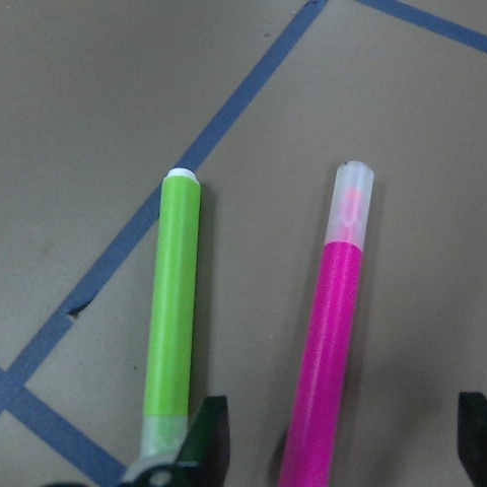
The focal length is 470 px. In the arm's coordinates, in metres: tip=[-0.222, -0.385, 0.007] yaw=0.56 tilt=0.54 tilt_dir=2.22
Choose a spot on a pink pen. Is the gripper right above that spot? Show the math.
Pink pen: at (326, 364)
Going straight down, the gripper lands at: (341, 414)
Gap right in the picture ≈ -0.004 m
Gap up in the picture ≈ 0.017 m
Picture right, in the arm's axes = (cos(yaw), sin(yaw)) = (cos(0.56), sin(0.56)) = (0.847, 0.531)
Picture up, in the arm's axes = (-sin(yaw), cos(yaw)) = (-0.531, 0.847)
Move = gap right × picture right + gap up × picture up = -0.004 × (0.847, 0.531) + 0.017 × (-0.531, 0.847) = (-0.012, 0.012) m
Target = tip + move = (-0.222, -0.385) + (-0.012, 0.012) = (-0.234, -0.373) m
Distance to move = √((-0.012)² + 0.012²) = 0.017 m
Lined up (within 0.02 m)? 0.017 < 0.02, so yes
